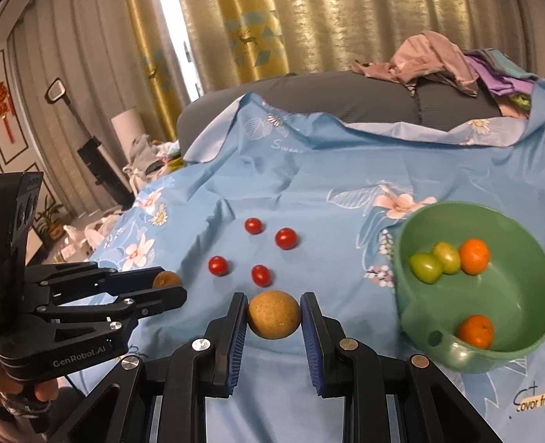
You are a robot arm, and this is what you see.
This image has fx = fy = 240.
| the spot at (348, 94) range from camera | 22.3 in |
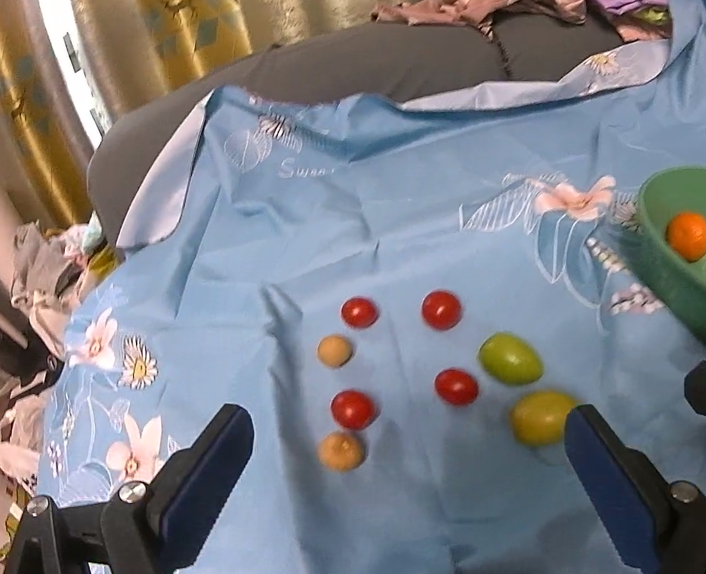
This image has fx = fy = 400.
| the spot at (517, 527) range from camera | 6.8 in |
